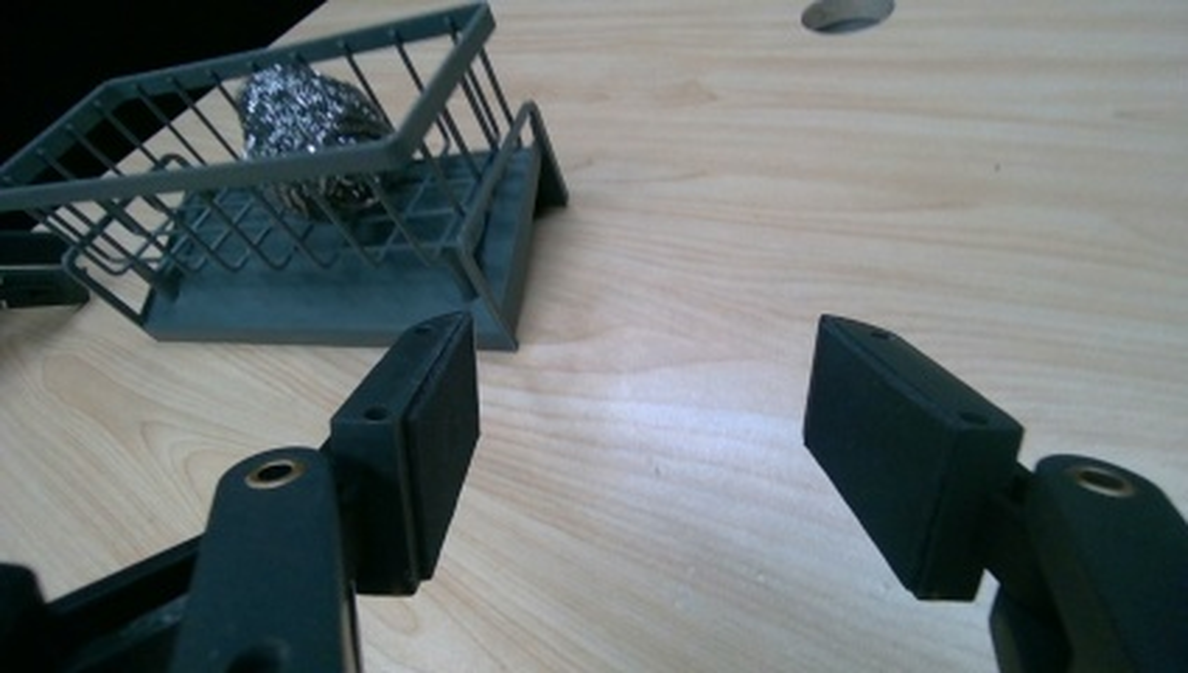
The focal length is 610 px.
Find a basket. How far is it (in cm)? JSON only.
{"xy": [219, 264], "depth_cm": 31.8}
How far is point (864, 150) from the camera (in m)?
0.27
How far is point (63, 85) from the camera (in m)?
0.55
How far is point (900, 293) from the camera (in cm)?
22.4
